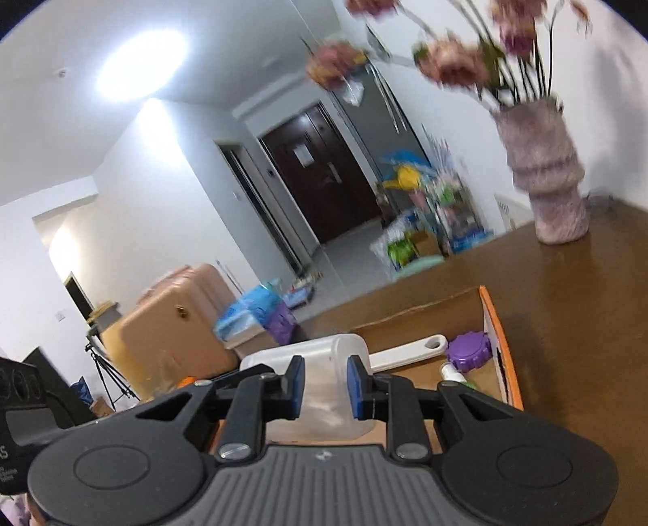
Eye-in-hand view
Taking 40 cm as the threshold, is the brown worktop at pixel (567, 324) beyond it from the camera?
no
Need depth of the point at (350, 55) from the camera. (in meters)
0.276 m
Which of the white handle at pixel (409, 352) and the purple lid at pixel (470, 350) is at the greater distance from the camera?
the white handle
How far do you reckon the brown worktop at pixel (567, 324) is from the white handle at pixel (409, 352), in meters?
0.202 m
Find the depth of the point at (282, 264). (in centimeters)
361.0 cm
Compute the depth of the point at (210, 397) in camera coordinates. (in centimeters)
8.3 cm
